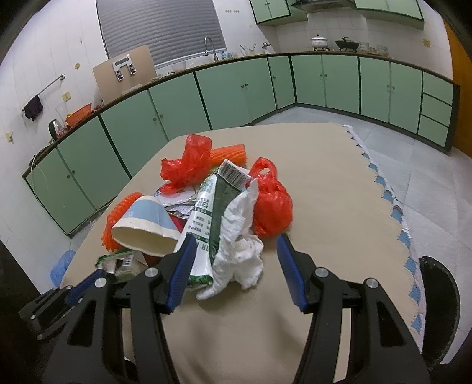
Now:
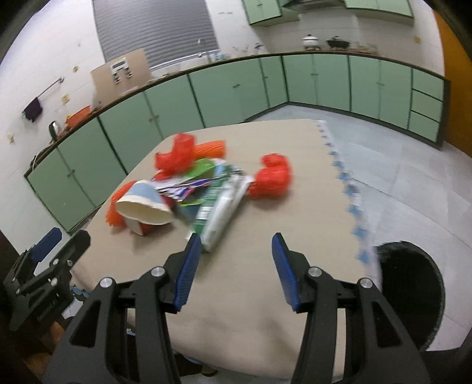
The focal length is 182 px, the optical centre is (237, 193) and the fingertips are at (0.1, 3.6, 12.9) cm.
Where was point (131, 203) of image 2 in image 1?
[132, 230]
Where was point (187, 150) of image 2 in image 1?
[201, 156]
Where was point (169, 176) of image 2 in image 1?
[179, 190]
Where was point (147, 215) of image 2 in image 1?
[154, 244]
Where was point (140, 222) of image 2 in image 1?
[144, 253]
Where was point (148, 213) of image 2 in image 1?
[155, 242]
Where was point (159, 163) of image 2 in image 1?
[166, 173]
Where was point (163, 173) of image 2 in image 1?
[171, 185]
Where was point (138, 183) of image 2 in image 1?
[141, 200]
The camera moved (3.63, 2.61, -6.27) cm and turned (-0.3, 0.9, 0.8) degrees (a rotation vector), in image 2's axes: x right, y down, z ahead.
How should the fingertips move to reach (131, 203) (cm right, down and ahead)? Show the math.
In image 1: (132, 230)
Lens distortion: too large to triangulate
Estimated depth: about 22.0 cm
Right of the camera: about -14.7 cm
Down from the camera: about 1.4 cm
From the fingertips = (right, down, depth) - fingertips = (-14.7, 1.4, 22.0) - (0.1, 3.6, 12.9) = (-14.8, -2.2, 9.1) cm
Between the fingers? no
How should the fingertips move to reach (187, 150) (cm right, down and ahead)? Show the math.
In image 1: (201, 156)
Lens distortion: too large to triangulate
Estimated depth: about 33.5 cm
Right of the camera: about -9.6 cm
Down from the camera: about -8.3 cm
From the fingertips = (right, down, depth) - fingertips = (-9.6, -8.3, 33.5) - (0.1, 3.6, 12.9) = (-9.7, -11.9, 20.6) cm
Between the fingers? no
